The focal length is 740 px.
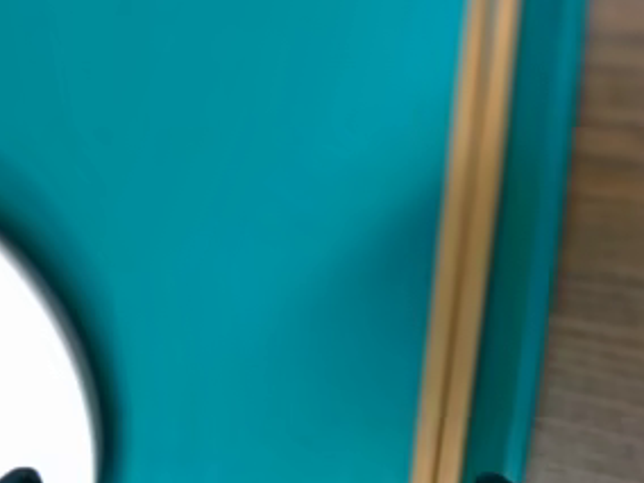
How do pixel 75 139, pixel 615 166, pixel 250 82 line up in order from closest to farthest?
pixel 615 166 → pixel 250 82 → pixel 75 139

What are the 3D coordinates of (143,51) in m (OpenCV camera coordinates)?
(-0.057, -0.061, 0.230)

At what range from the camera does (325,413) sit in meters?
0.235

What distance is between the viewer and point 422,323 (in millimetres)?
219

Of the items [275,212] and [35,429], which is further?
[35,429]

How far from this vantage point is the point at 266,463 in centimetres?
24.6

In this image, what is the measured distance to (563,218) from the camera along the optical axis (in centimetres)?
20.4

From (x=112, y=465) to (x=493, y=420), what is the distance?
0.142 meters

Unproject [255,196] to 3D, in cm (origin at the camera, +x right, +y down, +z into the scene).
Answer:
(-2.1, -1.4, 22.7)

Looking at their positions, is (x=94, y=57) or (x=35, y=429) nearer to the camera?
(x=94, y=57)

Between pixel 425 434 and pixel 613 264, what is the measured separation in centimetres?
7.2

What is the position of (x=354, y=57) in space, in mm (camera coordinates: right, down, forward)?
(9, -52, 210)

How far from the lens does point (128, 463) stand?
0.870 ft

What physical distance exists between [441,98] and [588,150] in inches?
1.59

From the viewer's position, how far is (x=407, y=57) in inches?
8.07

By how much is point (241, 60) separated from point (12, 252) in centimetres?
10.3

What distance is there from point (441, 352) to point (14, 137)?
0.163 meters

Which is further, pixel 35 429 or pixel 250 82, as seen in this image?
pixel 35 429

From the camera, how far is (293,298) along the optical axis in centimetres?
23.0

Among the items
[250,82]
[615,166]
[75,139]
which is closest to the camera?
[615,166]

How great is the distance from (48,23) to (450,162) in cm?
14.0

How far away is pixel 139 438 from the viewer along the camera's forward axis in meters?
0.261

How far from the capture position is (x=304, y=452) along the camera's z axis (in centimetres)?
24.0
